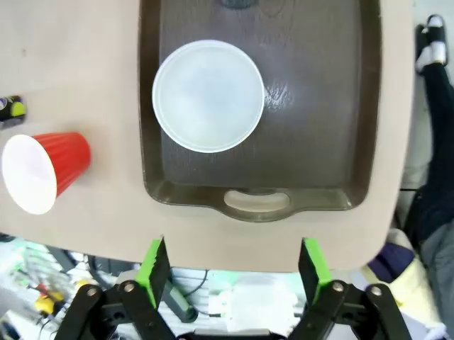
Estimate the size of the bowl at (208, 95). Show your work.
True span: about 11.6 cm
Edge pixels: (155, 114), (262, 78)
Apparent span = sqrt((262 - 155)^2 + (114 - 78)^2) = 113 px
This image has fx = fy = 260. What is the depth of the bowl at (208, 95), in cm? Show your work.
Depth = focal length * true span / apparent span = 260 * 11.6 / 113 = 26.7 cm
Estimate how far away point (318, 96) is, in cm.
29.0
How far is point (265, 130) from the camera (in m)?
0.309
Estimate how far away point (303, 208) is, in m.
0.315
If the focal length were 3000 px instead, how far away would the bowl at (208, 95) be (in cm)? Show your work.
Depth = focal length * true span / apparent span = 3000 * 11.6 / 113 = 308.0 cm
